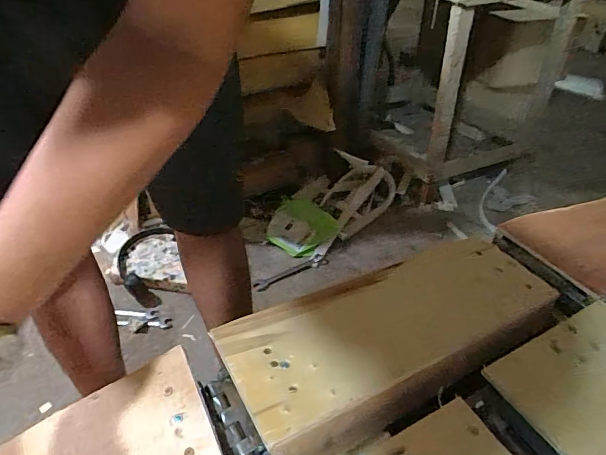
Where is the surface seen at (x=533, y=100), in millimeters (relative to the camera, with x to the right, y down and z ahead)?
(891, -489, 1632)

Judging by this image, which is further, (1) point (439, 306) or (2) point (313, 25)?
(2) point (313, 25)

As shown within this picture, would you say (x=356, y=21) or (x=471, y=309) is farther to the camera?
(x=356, y=21)

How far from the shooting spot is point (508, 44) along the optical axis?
5.721 feet

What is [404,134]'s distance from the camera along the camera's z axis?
1.674m

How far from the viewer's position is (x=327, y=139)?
1413 mm

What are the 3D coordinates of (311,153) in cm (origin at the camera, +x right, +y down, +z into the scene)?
(2.9, -24.1, 138.1)

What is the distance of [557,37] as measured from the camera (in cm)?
151.6

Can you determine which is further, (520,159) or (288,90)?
(520,159)

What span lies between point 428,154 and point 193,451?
51.37 inches

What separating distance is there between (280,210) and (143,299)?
1.550ft

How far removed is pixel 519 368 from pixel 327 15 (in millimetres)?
1000

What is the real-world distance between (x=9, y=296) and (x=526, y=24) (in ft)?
6.440

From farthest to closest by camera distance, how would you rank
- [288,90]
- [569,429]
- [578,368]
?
1. [288,90]
2. [578,368]
3. [569,429]

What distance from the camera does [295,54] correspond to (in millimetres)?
1261

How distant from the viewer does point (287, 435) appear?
0.365 metres

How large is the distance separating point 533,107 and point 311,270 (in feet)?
3.845

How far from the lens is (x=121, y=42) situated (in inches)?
11.08

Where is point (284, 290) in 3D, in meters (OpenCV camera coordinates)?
(-0.051, 0.176, 1.176)

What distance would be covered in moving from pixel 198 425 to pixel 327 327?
170 millimetres

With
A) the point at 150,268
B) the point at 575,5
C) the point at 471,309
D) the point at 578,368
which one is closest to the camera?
the point at 578,368

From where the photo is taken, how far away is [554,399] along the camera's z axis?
44.8 centimetres

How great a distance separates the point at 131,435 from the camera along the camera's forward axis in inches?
14.96
